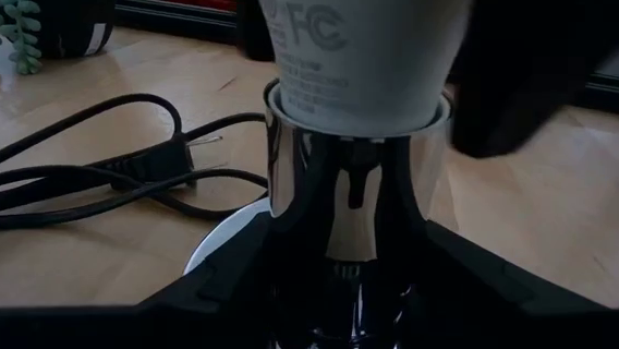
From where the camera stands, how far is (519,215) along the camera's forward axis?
0.19 metres

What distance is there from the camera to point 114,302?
0.402 ft

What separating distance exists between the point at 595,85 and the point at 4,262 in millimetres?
472

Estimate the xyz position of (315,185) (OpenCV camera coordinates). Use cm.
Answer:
(0.1, 0.2, 7.1)

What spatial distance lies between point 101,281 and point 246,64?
264 millimetres

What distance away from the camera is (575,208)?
0.20m

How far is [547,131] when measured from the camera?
11.27 inches

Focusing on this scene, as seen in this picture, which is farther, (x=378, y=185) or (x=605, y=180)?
(x=605, y=180)

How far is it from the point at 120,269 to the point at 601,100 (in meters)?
0.43

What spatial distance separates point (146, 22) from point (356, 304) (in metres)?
0.44

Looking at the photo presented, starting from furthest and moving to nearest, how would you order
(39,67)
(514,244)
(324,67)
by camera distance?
(39,67) → (514,244) → (324,67)

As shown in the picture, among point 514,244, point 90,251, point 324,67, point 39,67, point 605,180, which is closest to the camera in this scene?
point 324,67

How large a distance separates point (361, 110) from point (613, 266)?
0.560ft

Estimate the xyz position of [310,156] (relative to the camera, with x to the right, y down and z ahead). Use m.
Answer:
(0.000, -0.004, 0.069)

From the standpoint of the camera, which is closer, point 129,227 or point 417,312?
point 417,312

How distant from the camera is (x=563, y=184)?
0.22 m

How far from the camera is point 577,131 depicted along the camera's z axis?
29.2 cm

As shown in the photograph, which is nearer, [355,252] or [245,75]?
[355,252]

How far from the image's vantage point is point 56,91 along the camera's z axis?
0.26 metres

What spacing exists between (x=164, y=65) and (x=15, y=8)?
0.11 m

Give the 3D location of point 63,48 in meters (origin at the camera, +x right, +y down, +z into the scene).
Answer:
(-0.207, -0.106, 0.292)

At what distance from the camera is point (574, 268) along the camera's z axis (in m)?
0.16

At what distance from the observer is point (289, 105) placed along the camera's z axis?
71mm
